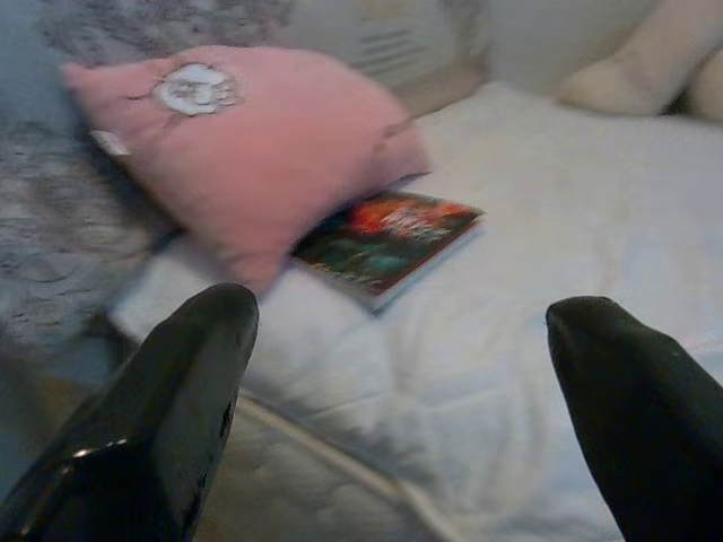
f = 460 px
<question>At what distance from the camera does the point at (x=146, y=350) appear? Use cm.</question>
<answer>7.0 centimetres</answer>
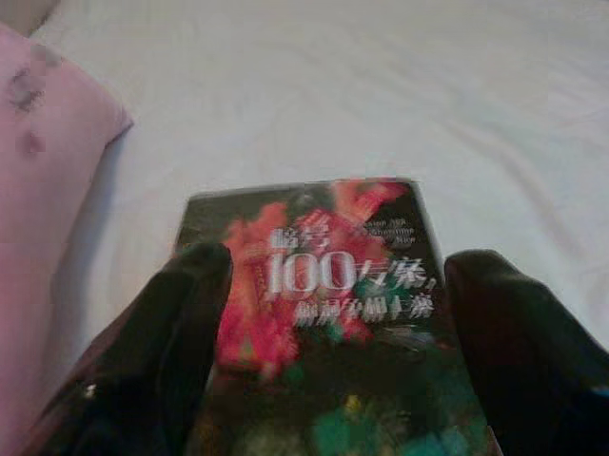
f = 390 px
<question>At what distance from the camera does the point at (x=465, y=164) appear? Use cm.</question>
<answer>27.5 centimetres</answer>
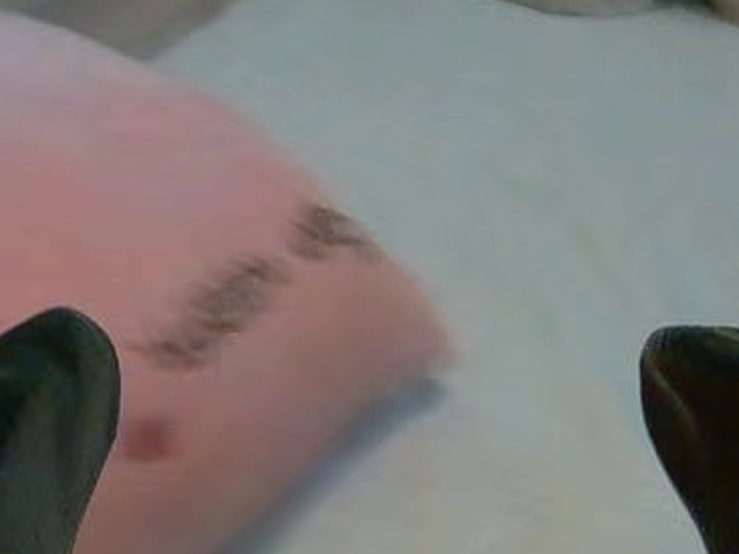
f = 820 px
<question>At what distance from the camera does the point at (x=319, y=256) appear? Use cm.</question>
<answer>26.1 centimetres</answer>
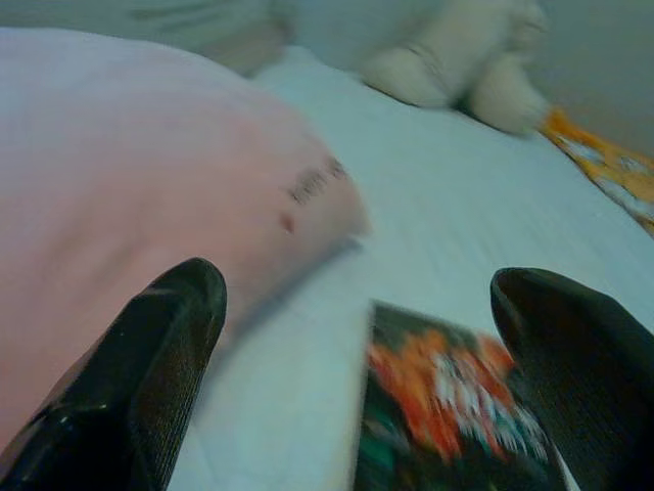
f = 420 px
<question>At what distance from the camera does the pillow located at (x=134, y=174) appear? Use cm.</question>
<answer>21.7 centimetres</answer>
